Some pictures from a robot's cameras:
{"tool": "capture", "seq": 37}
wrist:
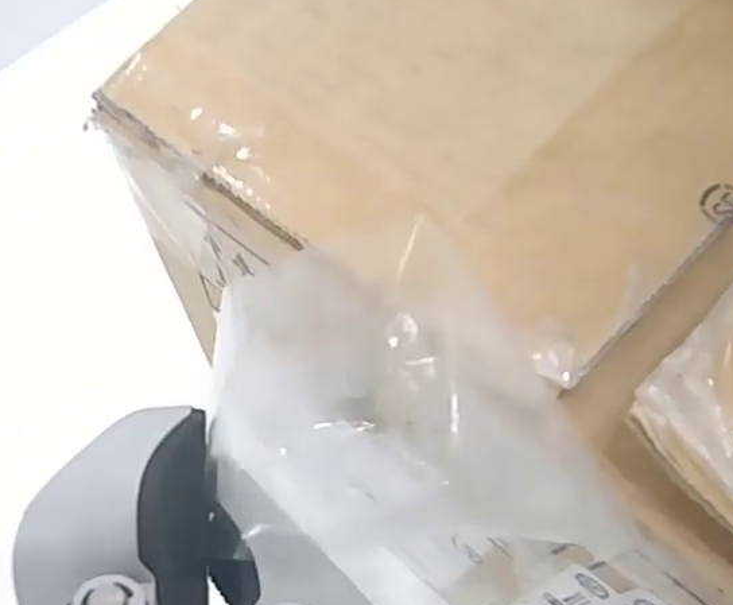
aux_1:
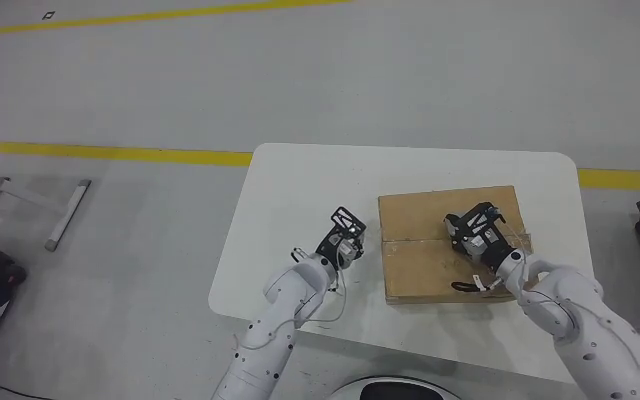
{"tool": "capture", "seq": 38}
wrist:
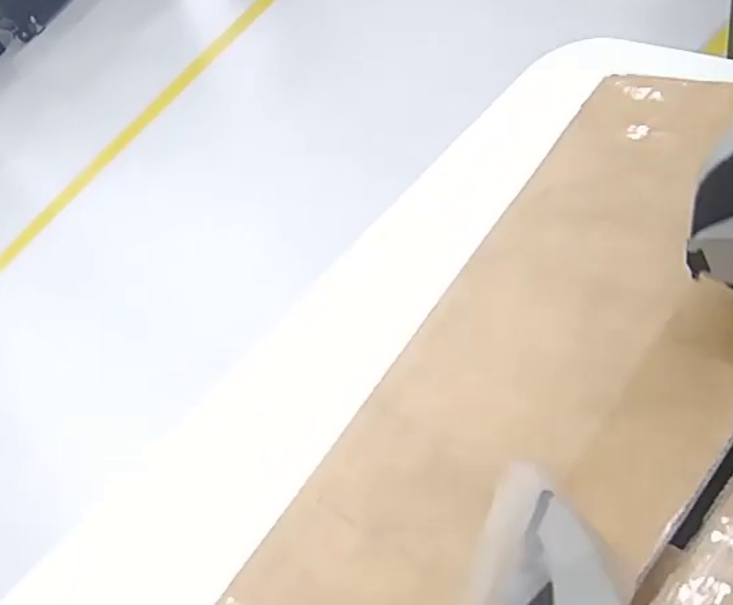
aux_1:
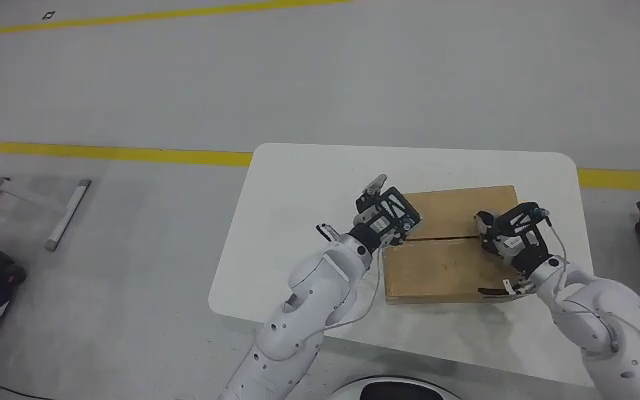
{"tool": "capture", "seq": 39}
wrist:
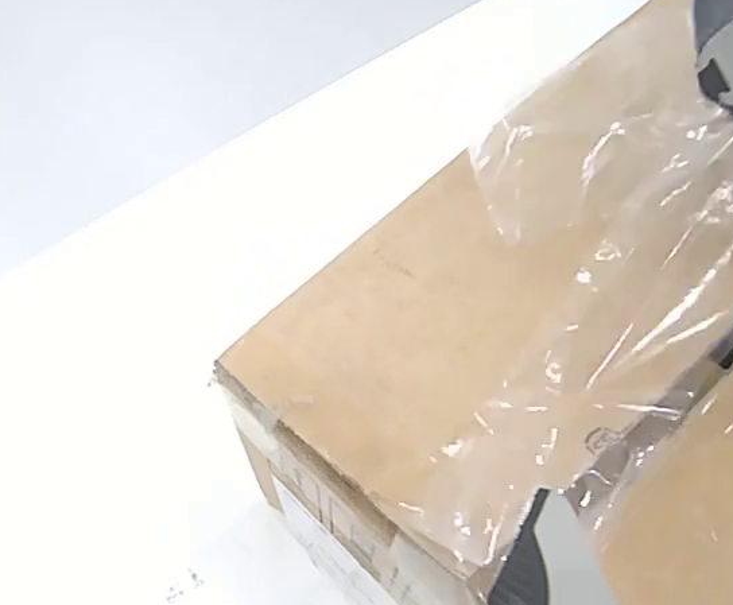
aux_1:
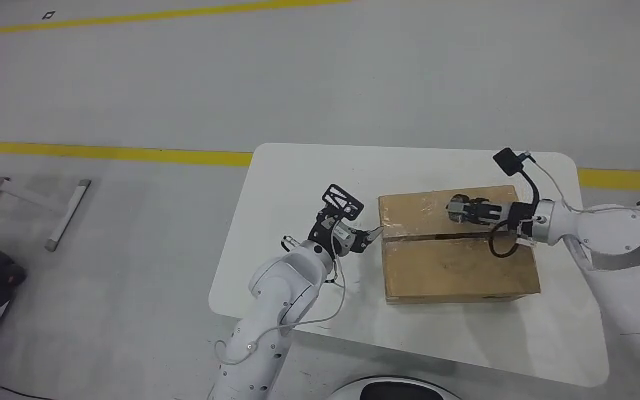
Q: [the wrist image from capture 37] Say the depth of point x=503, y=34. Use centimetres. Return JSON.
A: {"estimate_cm": 15.6}
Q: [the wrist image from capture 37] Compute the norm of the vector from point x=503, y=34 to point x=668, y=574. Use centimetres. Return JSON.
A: {"estimate_cm": 11.1}
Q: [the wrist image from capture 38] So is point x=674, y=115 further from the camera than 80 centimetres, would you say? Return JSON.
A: {"estimate": false}
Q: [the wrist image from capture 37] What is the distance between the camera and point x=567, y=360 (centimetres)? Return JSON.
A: {"estimate_cm": 11.8}
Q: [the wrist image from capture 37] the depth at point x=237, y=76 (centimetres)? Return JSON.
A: {"estimate_cm": 14.9}
